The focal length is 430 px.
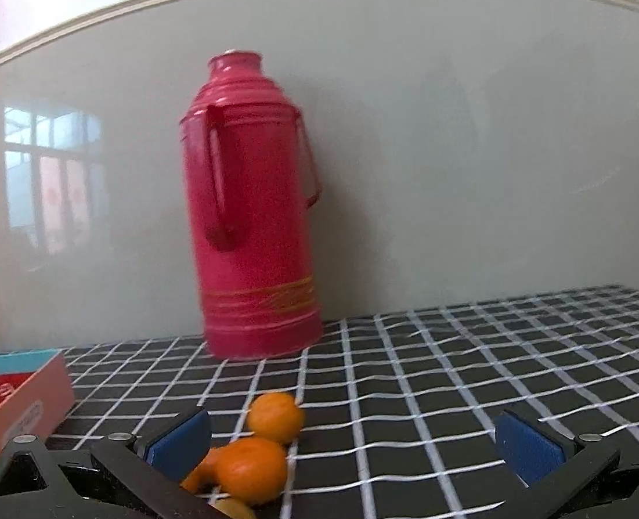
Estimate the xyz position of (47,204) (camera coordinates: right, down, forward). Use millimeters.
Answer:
(-443, -101, 605)

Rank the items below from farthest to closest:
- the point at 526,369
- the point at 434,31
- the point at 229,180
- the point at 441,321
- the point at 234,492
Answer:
the point at 434,31 → the point at 441,321 → the point at 229,180 → the point at 526,369 → the point at 234,492

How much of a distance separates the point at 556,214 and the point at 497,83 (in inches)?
8.78

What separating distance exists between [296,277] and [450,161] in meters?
0.288

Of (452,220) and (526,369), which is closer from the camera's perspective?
(526,369)

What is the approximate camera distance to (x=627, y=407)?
249mm

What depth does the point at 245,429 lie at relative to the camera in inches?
12.27

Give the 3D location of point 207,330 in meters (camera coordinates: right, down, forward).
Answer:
(-0.135, 0.083, 0.504)

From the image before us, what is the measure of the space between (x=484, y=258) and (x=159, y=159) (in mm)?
500

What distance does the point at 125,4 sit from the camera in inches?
22.77

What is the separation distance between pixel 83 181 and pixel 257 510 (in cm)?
57.8

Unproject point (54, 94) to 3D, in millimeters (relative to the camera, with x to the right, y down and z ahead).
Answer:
(-444, -286, 590)

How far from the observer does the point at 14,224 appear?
1.993 feet

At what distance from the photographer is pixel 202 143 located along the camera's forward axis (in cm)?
42.4

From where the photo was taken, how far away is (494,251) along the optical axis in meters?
0.608

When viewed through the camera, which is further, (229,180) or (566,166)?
(566,166)

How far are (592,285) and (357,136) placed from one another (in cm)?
44.7

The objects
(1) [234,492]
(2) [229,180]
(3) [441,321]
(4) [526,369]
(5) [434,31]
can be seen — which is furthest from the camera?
(5) [434,31]

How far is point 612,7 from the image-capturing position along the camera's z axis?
567 mm

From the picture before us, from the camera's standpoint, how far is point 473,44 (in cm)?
58.2

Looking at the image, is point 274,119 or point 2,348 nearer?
point 274,119

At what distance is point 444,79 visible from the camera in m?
0.588

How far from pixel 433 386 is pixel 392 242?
290 millimetres
